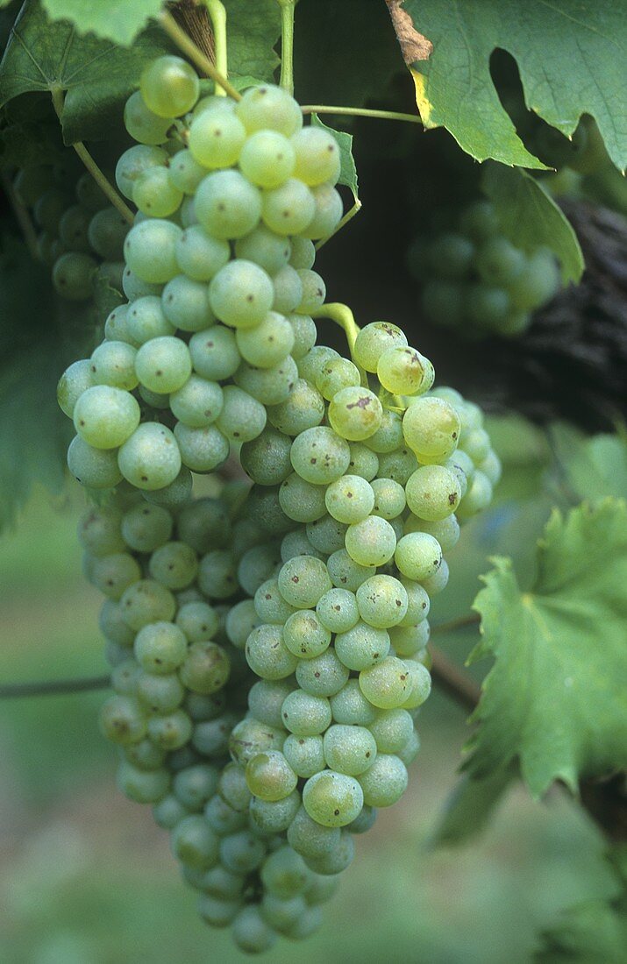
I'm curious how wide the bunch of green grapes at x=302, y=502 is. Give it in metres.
around 0.091 meters
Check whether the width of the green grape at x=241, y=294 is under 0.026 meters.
yes
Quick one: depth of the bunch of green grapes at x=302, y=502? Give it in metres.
around 0.309 meters
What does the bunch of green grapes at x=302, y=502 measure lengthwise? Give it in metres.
around 0.195 meters
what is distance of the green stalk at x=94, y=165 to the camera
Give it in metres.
around 0.315 meters
